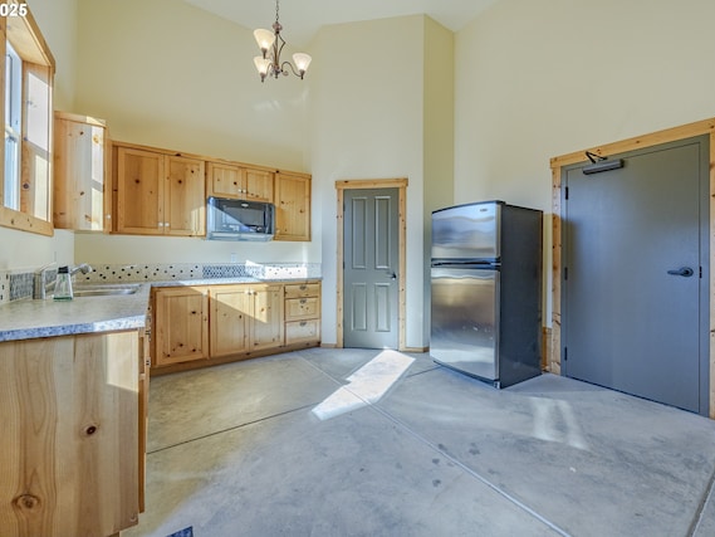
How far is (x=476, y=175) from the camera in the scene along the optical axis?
405 cm

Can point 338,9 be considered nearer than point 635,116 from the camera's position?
No

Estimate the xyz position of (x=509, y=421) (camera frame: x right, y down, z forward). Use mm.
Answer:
(1083, 1088, 2322)

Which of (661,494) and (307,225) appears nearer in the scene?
(661,494)

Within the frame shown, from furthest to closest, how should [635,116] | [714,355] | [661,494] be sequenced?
[635,116] → [714,355] → [661,494]

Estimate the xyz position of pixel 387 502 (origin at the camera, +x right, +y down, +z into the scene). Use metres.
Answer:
(0.15, 1.11, 1.58)

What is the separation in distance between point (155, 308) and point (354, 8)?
4.05m

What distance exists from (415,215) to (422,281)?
812mm

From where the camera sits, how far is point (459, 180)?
4322 mm

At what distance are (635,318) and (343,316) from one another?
2.97m

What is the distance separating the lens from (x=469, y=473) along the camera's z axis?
5.80ft

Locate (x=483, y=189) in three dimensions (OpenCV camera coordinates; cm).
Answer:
(152, -95, 396)

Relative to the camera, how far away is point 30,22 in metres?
2.09

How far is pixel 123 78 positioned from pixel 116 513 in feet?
13.5

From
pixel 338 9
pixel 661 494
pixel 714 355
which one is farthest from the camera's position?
pixel 338 9

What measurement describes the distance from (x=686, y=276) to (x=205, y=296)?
424 cm

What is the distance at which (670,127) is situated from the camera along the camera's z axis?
248 centimetres

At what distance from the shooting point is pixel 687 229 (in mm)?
2422

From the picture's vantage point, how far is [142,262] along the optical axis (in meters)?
3.74

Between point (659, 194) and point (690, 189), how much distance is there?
19 cm

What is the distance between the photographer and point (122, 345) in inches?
53.2

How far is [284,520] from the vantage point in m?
1.49
